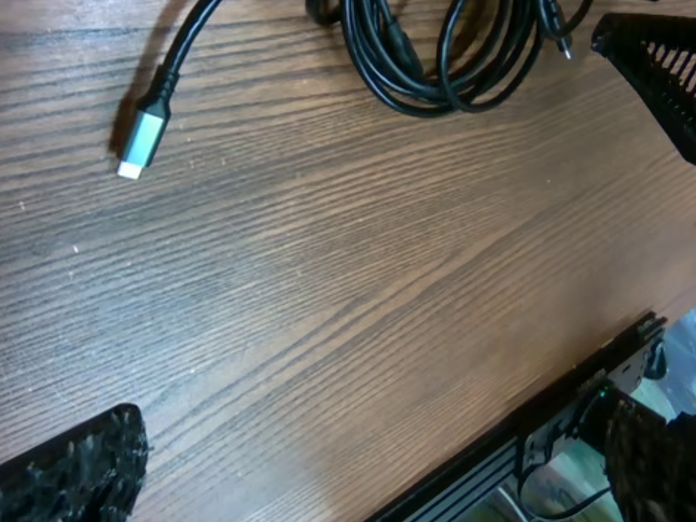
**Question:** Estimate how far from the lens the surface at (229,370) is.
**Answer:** The depth is 24.7 centimeters.

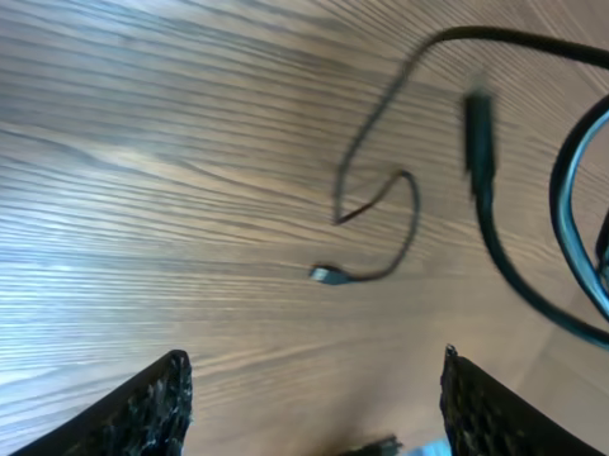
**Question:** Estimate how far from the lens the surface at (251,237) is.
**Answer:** The depth is 32.5 centimeters.

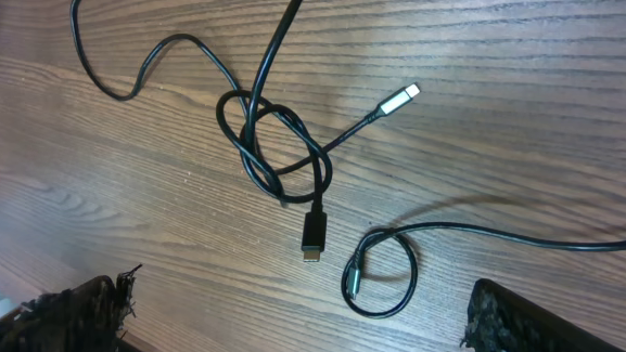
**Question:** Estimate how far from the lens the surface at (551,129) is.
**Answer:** The depth is 22.0 centimeters.

